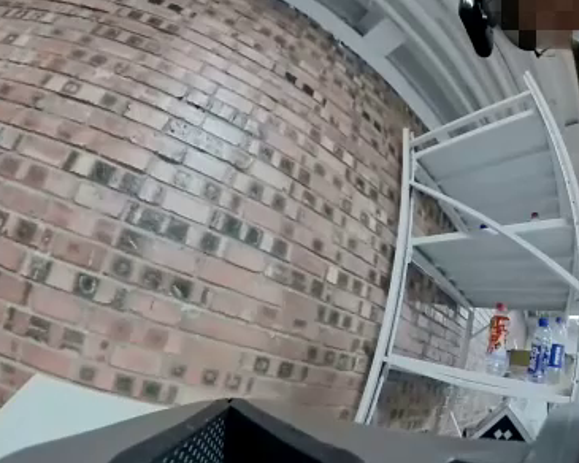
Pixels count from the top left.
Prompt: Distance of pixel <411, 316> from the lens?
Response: 992 millimeters

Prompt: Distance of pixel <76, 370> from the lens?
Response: 307 millimeters

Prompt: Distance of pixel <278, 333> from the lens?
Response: 594 millimeters

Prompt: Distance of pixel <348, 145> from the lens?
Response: 910 millimeters

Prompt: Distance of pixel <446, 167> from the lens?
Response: 1042 millimeters

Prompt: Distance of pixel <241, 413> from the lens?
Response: 77 millimeters

